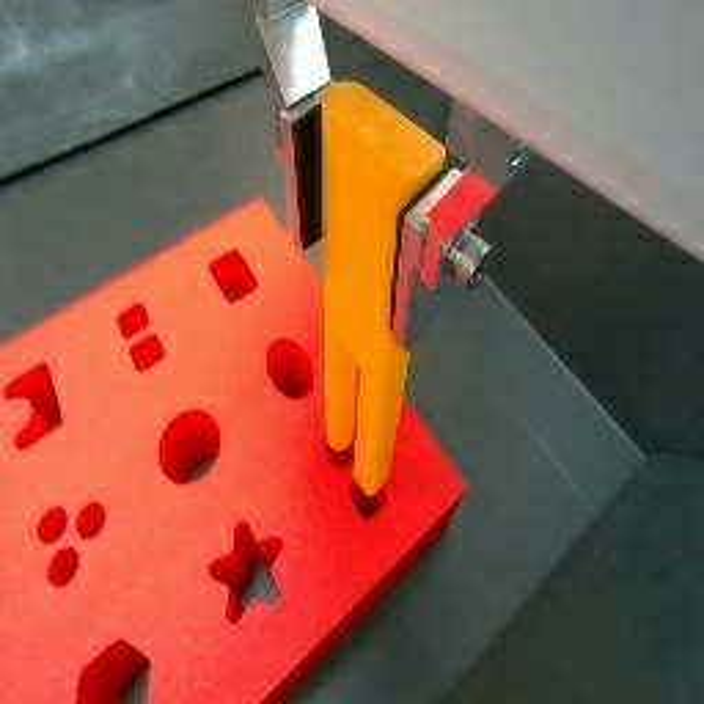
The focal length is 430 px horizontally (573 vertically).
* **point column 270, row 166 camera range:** 0.44 m
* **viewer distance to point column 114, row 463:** 0.24 m
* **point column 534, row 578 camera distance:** 0.26 m
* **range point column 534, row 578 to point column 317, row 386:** 0.16 m
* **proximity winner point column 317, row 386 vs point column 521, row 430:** Point column 317, row 386
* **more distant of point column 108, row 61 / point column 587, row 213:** Point column 108, row 61
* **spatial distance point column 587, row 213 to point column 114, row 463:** 0.32 m
